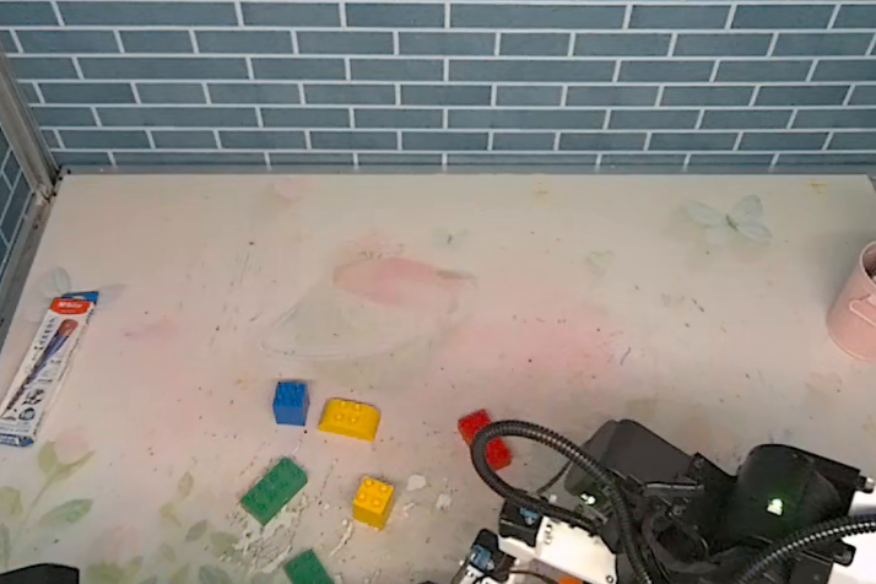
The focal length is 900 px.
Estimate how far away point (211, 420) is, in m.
0.994
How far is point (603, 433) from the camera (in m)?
0.609
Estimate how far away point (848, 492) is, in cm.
51.4
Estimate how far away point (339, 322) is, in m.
1.084
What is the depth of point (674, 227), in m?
1.186
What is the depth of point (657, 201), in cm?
121.8
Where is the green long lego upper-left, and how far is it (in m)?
(272, 491), 0.928 m
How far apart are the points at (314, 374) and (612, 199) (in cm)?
46.9
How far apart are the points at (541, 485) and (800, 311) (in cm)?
58.8
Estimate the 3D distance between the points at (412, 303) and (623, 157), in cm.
38.9
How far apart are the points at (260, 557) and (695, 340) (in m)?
0.549
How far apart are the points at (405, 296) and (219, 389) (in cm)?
24.6
